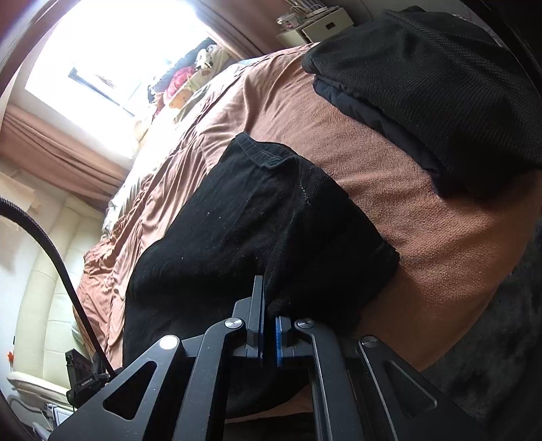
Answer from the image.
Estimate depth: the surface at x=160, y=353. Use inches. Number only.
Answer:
2.3
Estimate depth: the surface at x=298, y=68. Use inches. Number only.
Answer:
16.4
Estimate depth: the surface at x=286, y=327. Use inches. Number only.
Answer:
3.1
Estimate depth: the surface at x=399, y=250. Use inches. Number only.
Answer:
5.5
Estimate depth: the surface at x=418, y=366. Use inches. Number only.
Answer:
4.1
